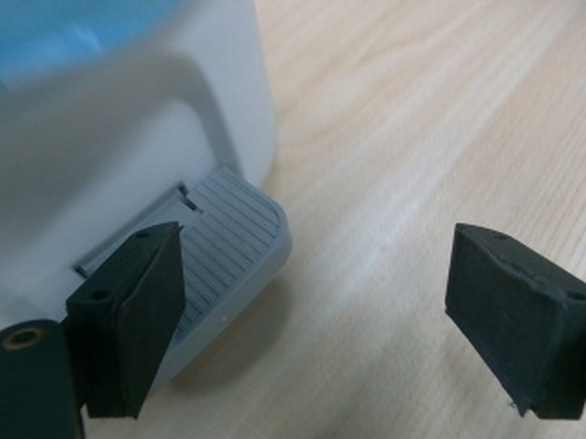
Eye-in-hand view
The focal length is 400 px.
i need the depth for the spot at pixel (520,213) About 146 millimetres
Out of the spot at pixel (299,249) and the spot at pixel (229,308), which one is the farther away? The spot at pixel (299,249)
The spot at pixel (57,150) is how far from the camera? About 89 millimetres
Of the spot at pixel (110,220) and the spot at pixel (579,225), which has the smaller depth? The spot at pixel (110,220)
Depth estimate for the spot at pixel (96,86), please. About 87 millimetres
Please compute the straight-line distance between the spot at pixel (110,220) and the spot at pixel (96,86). About 43 millimetres
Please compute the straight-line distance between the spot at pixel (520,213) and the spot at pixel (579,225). About 19 millimetres
